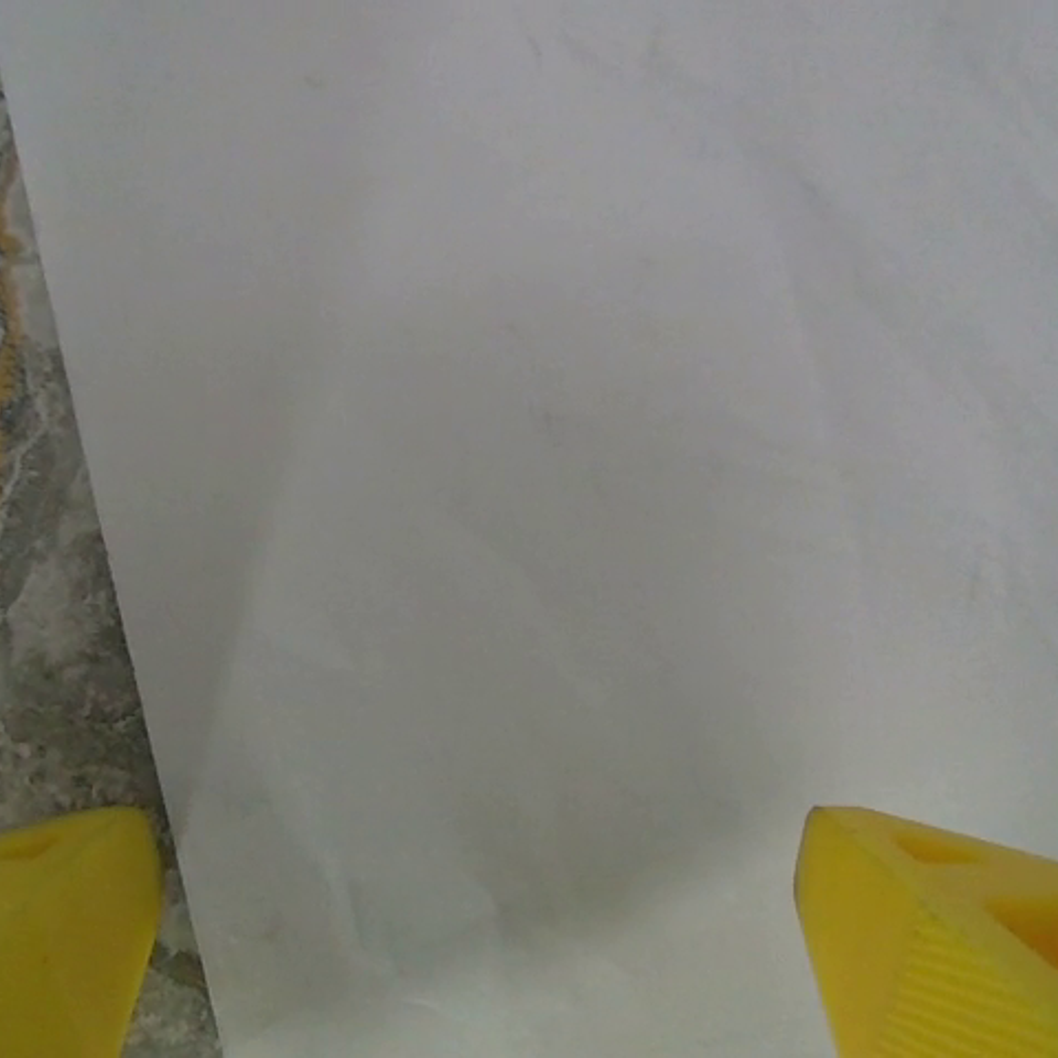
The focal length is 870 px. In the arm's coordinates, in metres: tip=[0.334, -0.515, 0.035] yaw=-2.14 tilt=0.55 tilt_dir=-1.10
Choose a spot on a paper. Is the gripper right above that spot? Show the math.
Paper: pixel (616, 406)
Where the gripper would land: (450, 827)
Error right in the picture: about 0.021 m
Error up in the picture: about 0.051 m
Picture right, in the arm's axes = (cos(yaw), sin(yaw)) = (cos(-2.14), sin(-2.14)) = (-0.539, -0.842)
Picture up, in the arm's axes = (-sin(yaw), cos(yaw)) = (0.842, -0.539)
Move = error right * picture right + error up * picture up = 0.021 * (-0.539, -0.842) + 0.051 * (0.842, -0.539) = (0.032, -0.045) m
New position = tip + move = (0.334, -0.515) + (0.032, -0.045) = (0.366, -0.560) m
Length of the move = sqrt(0.032^2 + (-0.045)^2) = 0.055 m
Lined up (within 0.02 m)? 0.055 >= 0.02, so no
